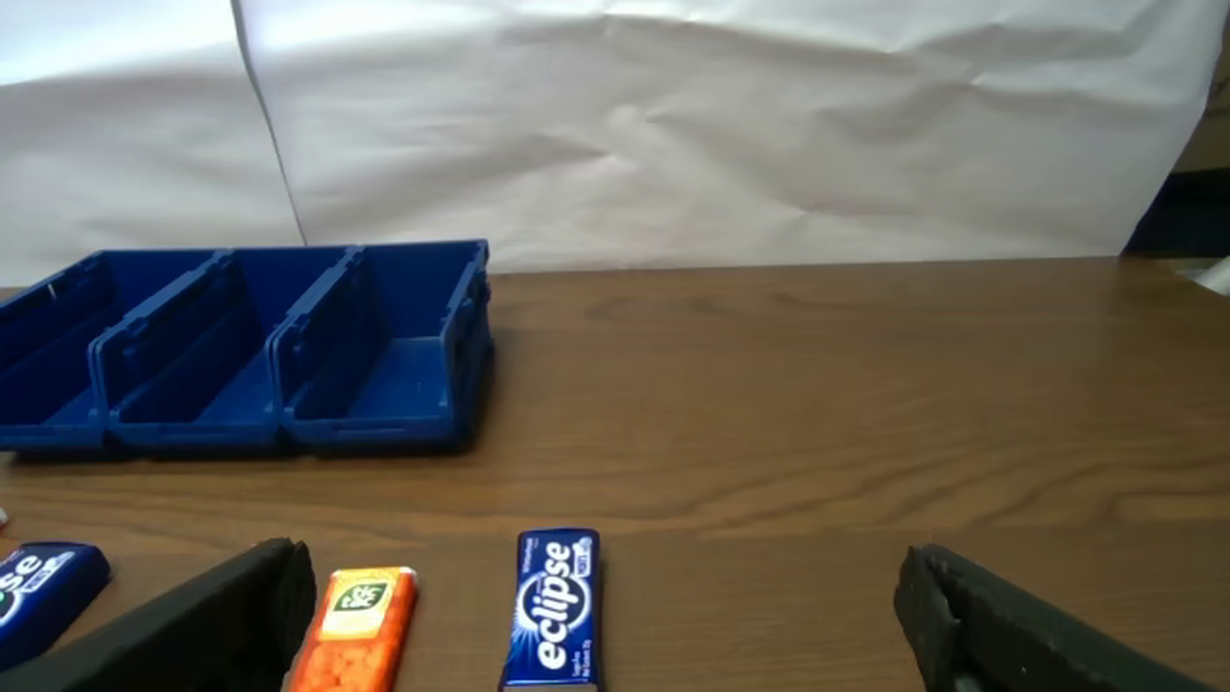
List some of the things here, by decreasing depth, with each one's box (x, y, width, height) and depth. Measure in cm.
blue plastic bin: [273, 240, 219, 206]; 49.0 cm
blue plastic bin: [0, 250, 211, 200]; 41.2 cm
blue plastic bin: [92, 248, 256, 202]; 40.9 cm
orange tic tac box: [290, 567, 127, 125]; 25.5 cm
blue eclipse mint tin: [502, 529, 100, 163]; 24.8 cm

